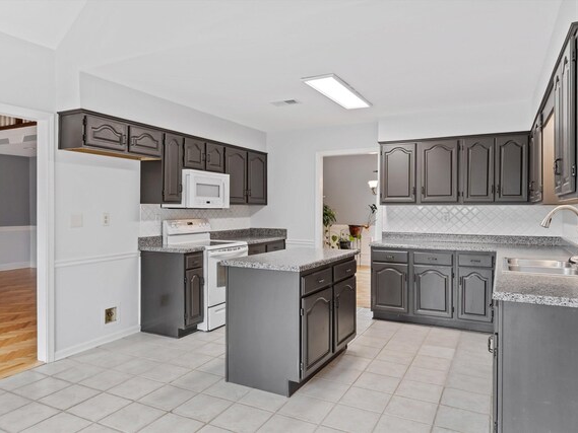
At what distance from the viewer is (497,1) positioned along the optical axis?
95.1 inches

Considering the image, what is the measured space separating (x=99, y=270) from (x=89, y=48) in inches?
76.5

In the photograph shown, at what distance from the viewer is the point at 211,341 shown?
419 centimetres

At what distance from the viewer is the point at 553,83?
8.89 ft

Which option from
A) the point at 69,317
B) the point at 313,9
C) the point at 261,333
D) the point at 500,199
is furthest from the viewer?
the point at 500,199

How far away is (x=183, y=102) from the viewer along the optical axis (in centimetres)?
465

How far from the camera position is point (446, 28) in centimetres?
277

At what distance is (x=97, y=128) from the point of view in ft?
12.0

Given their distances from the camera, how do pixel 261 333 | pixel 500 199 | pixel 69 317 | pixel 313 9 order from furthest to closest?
pixel 500 199, pixel 69 317, pixel 261 333, pixel 313 9

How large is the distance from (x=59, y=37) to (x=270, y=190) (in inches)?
137

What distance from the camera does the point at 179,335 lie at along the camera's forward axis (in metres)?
4.25

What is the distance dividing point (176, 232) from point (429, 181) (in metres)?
2.93

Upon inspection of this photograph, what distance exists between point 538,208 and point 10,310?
20.7 feet

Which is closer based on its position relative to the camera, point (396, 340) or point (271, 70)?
point (271, 70)

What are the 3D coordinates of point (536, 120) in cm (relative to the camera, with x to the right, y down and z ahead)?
(220, -86, 393)

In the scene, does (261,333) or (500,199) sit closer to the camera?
(261,333)

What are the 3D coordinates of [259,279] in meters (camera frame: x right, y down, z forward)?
(-0.21, 0.45, 3.08)

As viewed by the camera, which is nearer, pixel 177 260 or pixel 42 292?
pixel 42 292

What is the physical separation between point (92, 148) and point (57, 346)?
1.70 m

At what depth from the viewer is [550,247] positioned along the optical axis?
452cm

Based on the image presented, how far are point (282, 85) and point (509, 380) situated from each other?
3011 mm

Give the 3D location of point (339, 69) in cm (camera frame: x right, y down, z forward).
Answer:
(41, -119, 353)

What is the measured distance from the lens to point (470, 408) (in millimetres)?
2826
